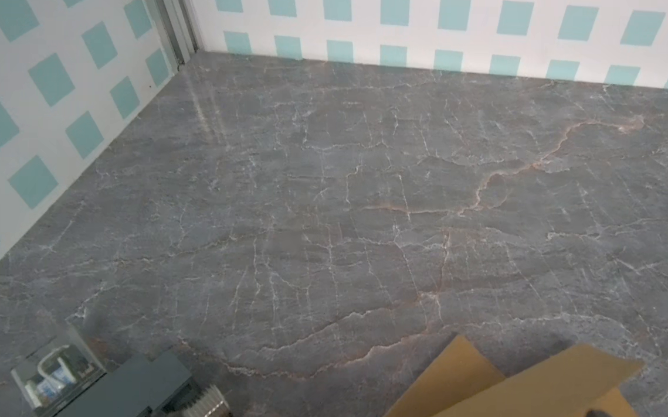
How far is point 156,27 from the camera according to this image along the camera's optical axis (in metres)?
0.450

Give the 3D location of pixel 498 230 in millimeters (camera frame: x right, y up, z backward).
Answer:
(108, -13, -245)

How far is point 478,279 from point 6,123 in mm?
356

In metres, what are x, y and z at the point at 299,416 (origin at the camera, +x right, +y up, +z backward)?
(-0.015, -0.089, -0.181)

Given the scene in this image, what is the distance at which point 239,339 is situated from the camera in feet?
0.692

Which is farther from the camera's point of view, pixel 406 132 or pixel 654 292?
pixel 406 132

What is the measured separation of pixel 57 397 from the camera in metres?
0.178

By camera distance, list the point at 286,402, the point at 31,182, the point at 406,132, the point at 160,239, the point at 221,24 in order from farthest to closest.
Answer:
1. the point at 221,24
2. the point at 31,182
3. the point at 406,132
4. the point at 160,239
5. the point at 286,402

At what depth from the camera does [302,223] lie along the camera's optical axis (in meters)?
0.262

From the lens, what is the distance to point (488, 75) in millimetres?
372

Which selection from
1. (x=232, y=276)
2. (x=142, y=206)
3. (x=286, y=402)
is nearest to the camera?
(x=286, y=402)

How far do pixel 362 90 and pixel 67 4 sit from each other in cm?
25.5

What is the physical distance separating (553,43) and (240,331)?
0.383 metres

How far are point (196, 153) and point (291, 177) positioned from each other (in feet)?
0.270

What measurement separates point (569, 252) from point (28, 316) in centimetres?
31.2

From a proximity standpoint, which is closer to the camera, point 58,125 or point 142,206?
point 142,206

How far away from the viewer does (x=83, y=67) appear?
15.10 inches

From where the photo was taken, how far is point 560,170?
279mm

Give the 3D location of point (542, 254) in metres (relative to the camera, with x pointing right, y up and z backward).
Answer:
(0.130, -0.027, -0.230)

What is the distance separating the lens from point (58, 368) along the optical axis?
0.188 m

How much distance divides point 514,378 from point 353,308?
8.8cm

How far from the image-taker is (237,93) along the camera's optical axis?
37.8cm
